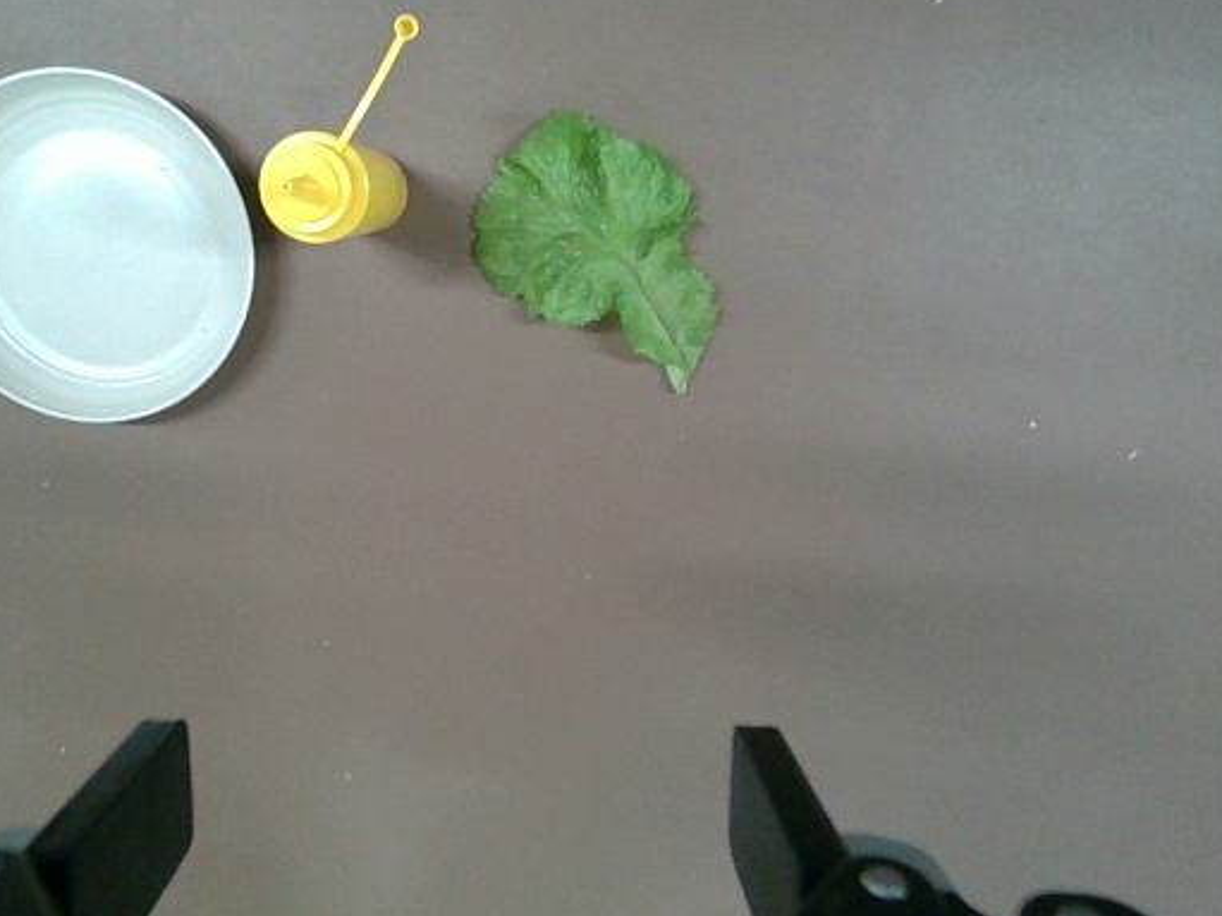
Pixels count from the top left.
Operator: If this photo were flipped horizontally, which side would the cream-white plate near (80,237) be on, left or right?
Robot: right
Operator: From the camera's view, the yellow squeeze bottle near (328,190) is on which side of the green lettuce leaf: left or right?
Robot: left
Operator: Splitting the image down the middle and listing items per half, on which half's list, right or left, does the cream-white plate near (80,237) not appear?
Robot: right
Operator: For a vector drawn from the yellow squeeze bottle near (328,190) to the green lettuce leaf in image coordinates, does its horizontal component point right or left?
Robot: right
